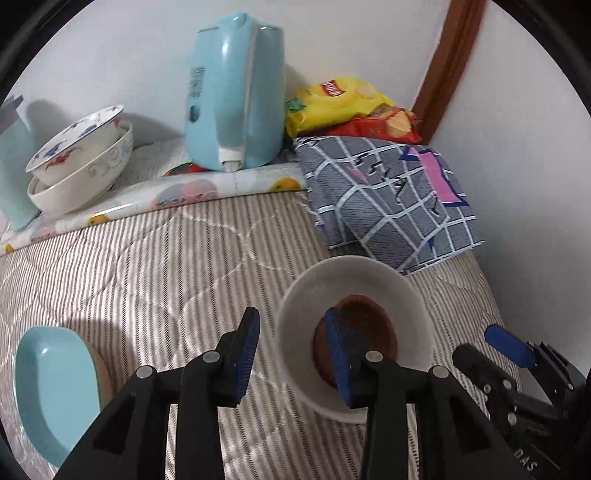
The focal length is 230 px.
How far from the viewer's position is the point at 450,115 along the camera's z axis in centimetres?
34.8

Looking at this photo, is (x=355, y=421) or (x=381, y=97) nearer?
(x=355, y=421)

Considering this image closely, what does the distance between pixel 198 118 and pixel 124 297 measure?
0.217 m

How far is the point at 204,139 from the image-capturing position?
9.27 inches

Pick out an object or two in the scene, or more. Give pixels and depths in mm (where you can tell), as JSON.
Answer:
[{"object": "fruit-print mat", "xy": [207, 188], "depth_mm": 237}, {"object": "small brown dish", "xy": [373, 325], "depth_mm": 162}, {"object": "folded grey checked cloth", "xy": [388, 199], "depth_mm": 244}, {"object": "white bowl", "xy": [369, 273], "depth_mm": 176}, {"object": "light blue plate", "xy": [52, 391]}, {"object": "light blue kettle", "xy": [236, 96], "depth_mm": 155}]

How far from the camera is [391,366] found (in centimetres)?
6.9

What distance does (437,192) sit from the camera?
26.8 centimetres

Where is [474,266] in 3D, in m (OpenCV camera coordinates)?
(0.297, 0.015, 0.281)

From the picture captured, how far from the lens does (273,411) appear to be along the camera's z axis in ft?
0.499

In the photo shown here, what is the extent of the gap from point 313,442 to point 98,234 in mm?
323

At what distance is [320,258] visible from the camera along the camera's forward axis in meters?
0.238

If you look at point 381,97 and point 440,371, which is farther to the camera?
point 381,97

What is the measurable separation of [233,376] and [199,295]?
0.141 metres

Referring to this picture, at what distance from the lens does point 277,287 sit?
21.3cm

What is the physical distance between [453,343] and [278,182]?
0.287 meters

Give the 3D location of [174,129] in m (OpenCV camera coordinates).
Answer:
(-0.213, -0.231, 0.326)

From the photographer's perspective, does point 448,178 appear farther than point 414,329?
Yes

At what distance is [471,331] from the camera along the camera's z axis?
0.707 feet
